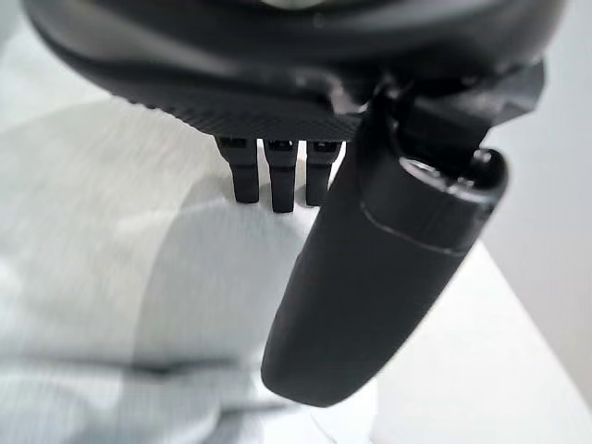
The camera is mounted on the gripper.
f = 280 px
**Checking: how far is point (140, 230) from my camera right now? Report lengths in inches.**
7.2 in

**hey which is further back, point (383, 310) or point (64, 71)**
point (64, 71)

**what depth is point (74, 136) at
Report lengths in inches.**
7.3 in

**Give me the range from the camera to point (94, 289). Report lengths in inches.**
6.4 in

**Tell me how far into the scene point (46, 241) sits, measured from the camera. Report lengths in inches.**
6.5 in

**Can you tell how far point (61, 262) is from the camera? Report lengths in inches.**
6.5 in

